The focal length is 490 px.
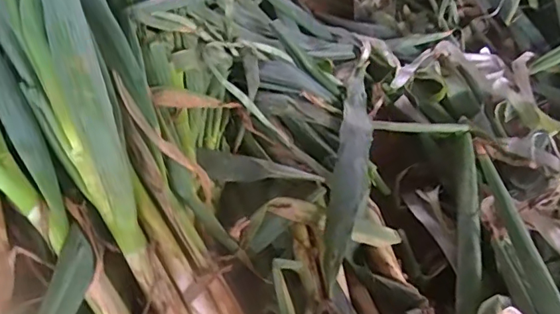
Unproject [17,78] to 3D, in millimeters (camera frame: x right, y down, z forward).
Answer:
(-290, -87, 545)

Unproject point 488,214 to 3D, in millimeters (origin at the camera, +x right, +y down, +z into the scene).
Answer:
(323, 89, 767)

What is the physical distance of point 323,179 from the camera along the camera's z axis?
26.07 inches

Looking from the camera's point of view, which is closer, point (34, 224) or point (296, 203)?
point (34, 224)

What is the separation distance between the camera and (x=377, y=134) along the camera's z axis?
2.952ft

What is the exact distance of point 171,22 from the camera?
0.678 meters

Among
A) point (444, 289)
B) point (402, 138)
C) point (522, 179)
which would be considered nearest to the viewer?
point (444, 289)

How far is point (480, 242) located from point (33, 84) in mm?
611

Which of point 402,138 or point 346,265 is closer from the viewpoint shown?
point 346,265

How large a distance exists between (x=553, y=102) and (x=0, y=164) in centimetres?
92.5

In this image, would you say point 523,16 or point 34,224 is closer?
point 34,224

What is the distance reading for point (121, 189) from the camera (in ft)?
1.678

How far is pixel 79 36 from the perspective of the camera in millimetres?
516

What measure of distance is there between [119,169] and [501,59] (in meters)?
0.839

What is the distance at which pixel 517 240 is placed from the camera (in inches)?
25.81

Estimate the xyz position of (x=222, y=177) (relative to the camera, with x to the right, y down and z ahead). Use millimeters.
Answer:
(-76, 28, 654)

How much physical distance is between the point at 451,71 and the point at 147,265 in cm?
68.8

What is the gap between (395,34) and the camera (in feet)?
3.227

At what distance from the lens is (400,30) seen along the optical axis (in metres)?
1.004

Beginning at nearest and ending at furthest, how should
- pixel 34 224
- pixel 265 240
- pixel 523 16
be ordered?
pixel 34 224
pixel 265 240
pixel 523 16

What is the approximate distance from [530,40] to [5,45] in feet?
3.098

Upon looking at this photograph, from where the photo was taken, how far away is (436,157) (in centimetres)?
85.0

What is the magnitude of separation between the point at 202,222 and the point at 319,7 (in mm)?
683
